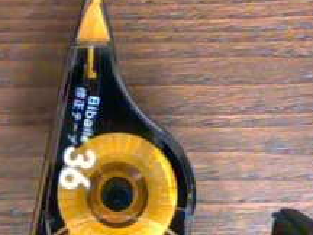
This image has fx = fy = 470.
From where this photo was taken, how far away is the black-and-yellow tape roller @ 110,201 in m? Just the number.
0.113
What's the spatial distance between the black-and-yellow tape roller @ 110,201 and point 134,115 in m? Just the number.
0.021
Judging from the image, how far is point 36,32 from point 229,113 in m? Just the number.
0.057
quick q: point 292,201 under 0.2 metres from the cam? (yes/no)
Yes
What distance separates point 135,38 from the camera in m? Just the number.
0.128
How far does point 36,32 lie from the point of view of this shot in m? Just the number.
0.125
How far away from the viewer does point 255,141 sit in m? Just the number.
0.134
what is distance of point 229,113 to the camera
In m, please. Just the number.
0.133
